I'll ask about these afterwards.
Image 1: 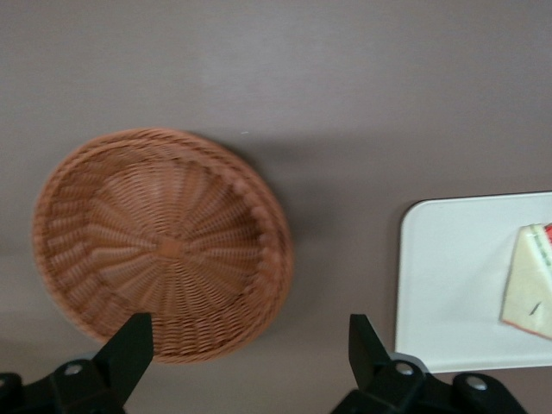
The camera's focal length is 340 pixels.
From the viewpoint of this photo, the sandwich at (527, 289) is 42.7 cm away.
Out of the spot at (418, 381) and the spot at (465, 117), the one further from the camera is the spot at (465, 117).
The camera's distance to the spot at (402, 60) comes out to 36.8 cm.
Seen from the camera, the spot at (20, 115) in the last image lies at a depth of 38.2 cm.
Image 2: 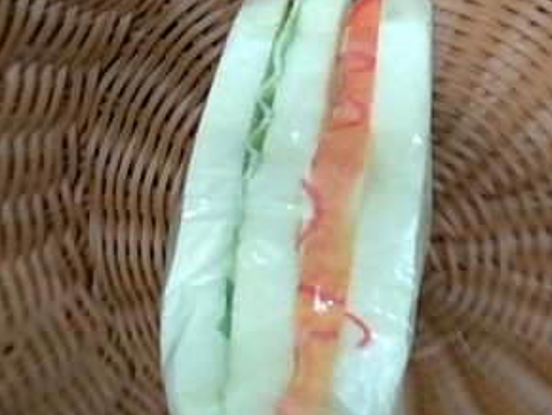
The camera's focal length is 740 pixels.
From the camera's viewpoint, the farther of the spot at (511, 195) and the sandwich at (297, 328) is the spot at (511, 195).
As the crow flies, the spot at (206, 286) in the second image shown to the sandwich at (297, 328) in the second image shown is 2.1 cm.
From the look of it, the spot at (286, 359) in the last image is 14.0 cm from the camera.
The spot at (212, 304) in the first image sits 44.7 cm from the camera.
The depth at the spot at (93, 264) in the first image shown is 42.7 cm.
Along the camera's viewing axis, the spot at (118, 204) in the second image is 26.8 cm out.
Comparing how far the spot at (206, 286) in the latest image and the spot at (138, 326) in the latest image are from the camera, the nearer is the spot at (206, 286) in the latest image.
